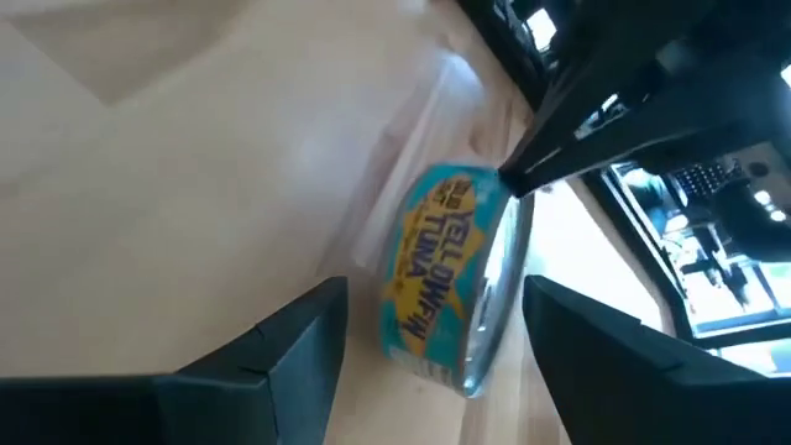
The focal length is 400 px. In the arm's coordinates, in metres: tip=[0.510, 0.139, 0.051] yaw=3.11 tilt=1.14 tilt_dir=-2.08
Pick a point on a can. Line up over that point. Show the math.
Can: pixel (460, 233)
Where the gripper would land: (320, 337)
Offset right in the image: about 0.006 m
Offset up in the image: about 0.020 m
Image right, in the arm's axes = (cos(yaw), sin(yaw)) = (cos(3.11), sin(3.11)) = (-1.000, 0.032)
Image up, in the arm's axes = (-sin(yaw), cos(yaw)) = (-0.032, -1.000)
Move = offset right * image right + offset up * image up = 0.006 * (-1.000, 0.032) + 0.020 * (-0.032, -1.000) = (-0.007, -0.020) m
New position = tip + move = (0.510, 0.139) + (-0.007, -0.020) = (0.503, 0.119) m
Length of the move = sqrt((-0.007)^2 + (-0.020)^2) = 0.021 m
Lined up to begin with (within 0.02 m)? 0.021 >= 0.02, so no
